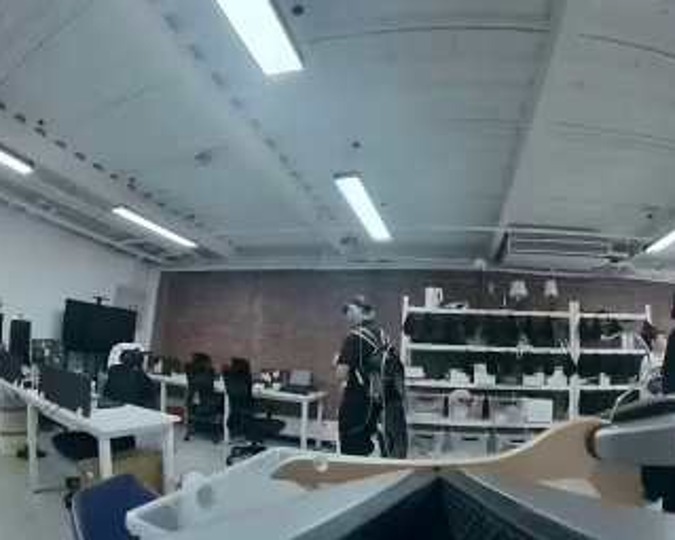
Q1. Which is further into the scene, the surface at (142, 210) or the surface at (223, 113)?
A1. the surface at (142, 210)

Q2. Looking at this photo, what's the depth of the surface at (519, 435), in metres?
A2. 2.77 m

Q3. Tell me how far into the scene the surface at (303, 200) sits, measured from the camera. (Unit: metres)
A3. 3.38 m

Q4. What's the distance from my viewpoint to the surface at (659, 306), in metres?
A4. 2.87 m

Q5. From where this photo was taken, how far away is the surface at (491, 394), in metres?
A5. 3.08 m

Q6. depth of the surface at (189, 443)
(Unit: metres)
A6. 3.83 m

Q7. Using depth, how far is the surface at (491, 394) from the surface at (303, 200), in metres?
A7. 2.95 m

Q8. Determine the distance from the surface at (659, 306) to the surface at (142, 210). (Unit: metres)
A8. 6.78 m

